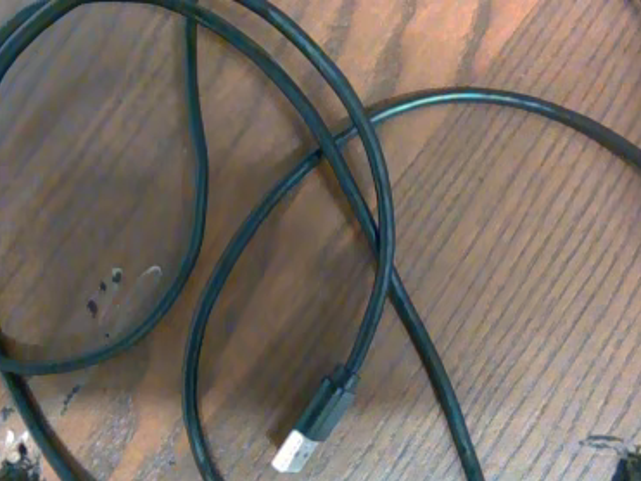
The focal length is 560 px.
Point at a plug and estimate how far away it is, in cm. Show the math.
Location: (332, 398)
Opposite edges: (285, 472), (350, 372)
Size in pixels = √((350 - 285)² + (472 - 372)²) = 119 px
Actual size ≈ 3.4 cm
Depth = focal length × actual size / size in pixels = 560 × 3.4 / 119 = 16.0 cm
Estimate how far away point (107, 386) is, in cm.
17.6
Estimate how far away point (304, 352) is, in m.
0.174
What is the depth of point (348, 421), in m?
0.171
